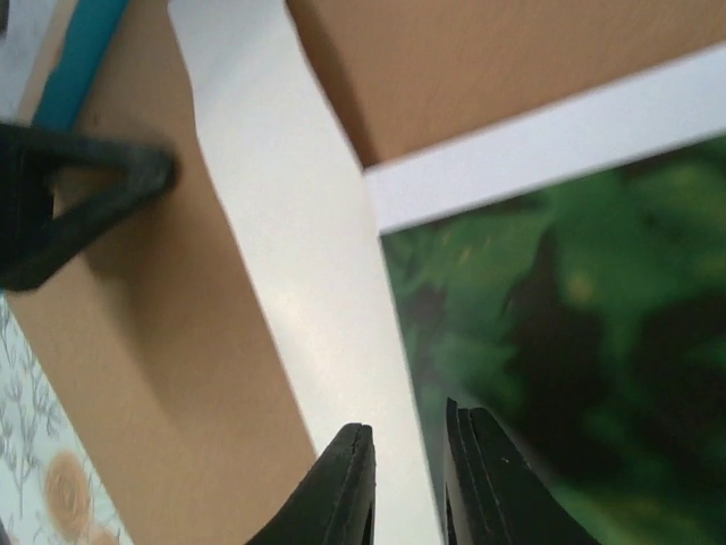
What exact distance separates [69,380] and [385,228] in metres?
0.174

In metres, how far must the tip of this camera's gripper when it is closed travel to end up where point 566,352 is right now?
0.045

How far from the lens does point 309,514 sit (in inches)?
2.33

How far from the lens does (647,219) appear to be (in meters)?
0.101

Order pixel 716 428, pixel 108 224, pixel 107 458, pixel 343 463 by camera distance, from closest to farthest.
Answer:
pixel 343 463, pixel 716 428, pixel 108 224, pixel 107 458

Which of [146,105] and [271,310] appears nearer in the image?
[271,310]

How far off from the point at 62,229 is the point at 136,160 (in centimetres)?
3.6

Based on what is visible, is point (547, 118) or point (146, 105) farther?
point (146, 105)

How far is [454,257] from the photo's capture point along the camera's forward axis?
0.412ft

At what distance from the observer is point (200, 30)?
0.591 feet

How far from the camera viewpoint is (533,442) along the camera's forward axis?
11.4 centimetres

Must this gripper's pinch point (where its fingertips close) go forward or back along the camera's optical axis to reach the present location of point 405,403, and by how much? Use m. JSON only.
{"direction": "forward", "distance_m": 0.038}

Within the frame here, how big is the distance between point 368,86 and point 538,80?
0.049 m

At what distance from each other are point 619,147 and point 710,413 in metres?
0.060

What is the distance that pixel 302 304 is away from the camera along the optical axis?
15.2 cm

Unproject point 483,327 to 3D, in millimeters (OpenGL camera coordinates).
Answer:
(31, -14, -121)

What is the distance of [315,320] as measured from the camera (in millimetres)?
149

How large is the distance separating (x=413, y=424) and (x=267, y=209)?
0.080m

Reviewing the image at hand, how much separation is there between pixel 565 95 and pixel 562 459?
0.281 ft

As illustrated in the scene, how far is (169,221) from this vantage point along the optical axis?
189mm

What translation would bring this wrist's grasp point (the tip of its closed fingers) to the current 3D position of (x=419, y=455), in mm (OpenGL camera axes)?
(6, -15, -35)

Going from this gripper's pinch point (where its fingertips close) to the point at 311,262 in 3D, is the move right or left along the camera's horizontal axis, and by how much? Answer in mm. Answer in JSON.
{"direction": "left", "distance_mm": 24}

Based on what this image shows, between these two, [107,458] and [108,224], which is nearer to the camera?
[108,224]

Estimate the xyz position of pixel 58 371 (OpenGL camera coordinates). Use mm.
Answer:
(-139, -46, -231)

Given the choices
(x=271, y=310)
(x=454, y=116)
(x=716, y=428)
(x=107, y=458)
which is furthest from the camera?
(x=107, y=458)

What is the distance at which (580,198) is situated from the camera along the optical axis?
10.9 cm

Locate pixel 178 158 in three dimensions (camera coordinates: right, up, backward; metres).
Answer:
(-0.069, 0.043, -0.187)
